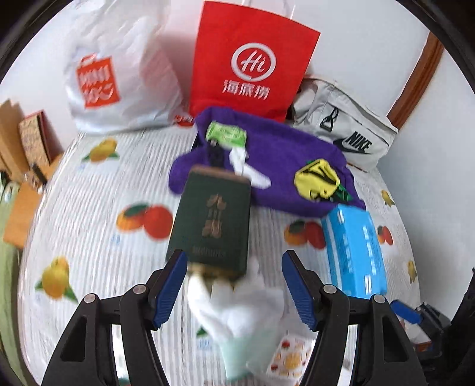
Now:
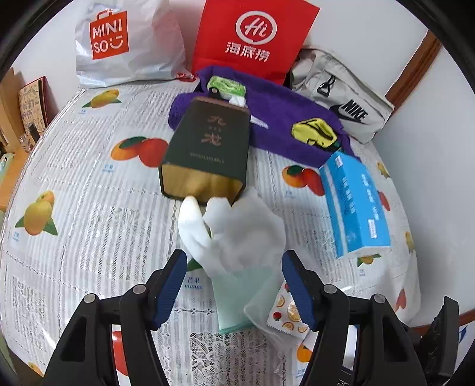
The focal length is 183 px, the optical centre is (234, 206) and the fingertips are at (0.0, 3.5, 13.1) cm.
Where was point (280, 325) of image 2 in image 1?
[276, 374]
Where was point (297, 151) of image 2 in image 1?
[299, 207]
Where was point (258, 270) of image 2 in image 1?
[259, 334]
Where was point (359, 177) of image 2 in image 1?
[360, 230]
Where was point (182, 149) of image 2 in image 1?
[185, 241]
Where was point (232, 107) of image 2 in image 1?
[231, 179]
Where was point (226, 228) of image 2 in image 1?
[230, 306]
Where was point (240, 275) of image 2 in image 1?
[243, 339]
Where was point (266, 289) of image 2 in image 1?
[265, 347]
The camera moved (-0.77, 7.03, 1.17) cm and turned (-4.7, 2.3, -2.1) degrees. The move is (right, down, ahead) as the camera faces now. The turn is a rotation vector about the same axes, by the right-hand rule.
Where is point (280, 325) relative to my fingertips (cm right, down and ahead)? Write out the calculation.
Match in image 1: (276, 374)
Lens distortion: too large to triangulate
Estimated depth ~ 14.9 cm
Right of the camera ~ 4.5 cm
Down from the camera ~ 11.8 cm
From the fingertips = (right, down, depth) - fingertips = (4.5, 11.8, 14.9) - (0.0, 3.5, 13.1) = (4.5, 8.3, 1.8) cm
Between the fingers? no
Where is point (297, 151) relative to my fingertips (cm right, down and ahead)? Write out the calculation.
Match in image 1: (299, 207)
Lens distortion: too large to triangulate
Estimated depth ~ 26.7 cm
Right of the camera ~ 9.9 cm
Down from the camera ~ -8.7 cm
From the fingertips = (right, down, depth) - fingertips = (9.9, -8.7, 26.7) - (0.0, 3.5, 13.1) = (9.9, -12.2, 13.6) cm
Between the fingers? no
